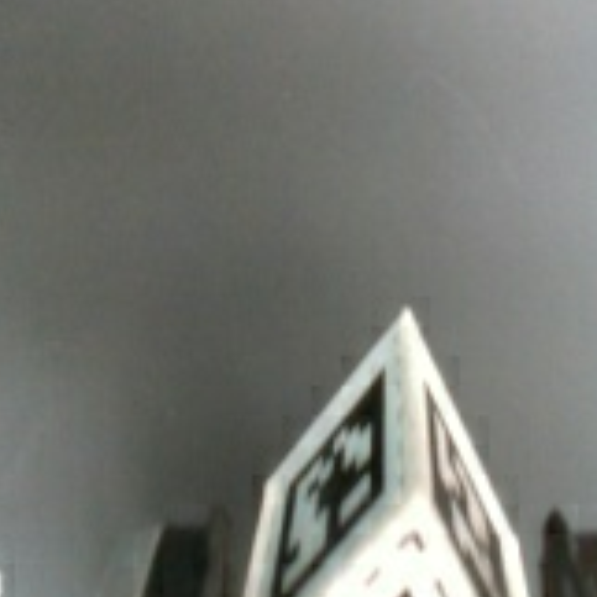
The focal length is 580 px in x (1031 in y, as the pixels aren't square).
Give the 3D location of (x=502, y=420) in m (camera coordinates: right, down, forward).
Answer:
(0.065, 0.022, 0.182)

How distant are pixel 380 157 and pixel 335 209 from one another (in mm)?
16

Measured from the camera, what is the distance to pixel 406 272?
0.176 metres

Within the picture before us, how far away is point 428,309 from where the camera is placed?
177 millimetres

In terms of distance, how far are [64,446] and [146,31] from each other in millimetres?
80

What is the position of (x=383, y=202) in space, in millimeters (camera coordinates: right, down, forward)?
(25, -16, 172)

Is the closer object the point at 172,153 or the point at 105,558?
the point at 172,153

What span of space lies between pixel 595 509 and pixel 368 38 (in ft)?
0.370

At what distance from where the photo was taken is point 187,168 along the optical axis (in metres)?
0.175

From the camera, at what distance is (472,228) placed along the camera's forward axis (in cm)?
17.2

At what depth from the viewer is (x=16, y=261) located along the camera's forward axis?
184 mm

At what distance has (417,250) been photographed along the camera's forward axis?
0.174 m

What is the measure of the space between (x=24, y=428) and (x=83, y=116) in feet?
0.200

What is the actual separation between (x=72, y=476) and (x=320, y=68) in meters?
0.108

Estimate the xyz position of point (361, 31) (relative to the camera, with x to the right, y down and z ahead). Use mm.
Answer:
(18, -43, 164)

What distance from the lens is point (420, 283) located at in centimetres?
17.6

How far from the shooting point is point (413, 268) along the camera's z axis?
0.175 m

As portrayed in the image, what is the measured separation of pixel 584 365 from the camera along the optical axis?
6.96 inches

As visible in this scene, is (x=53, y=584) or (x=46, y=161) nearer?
(x=46, y=161)

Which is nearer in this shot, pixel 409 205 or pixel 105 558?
pixel 409 205

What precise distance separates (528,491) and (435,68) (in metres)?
0.083
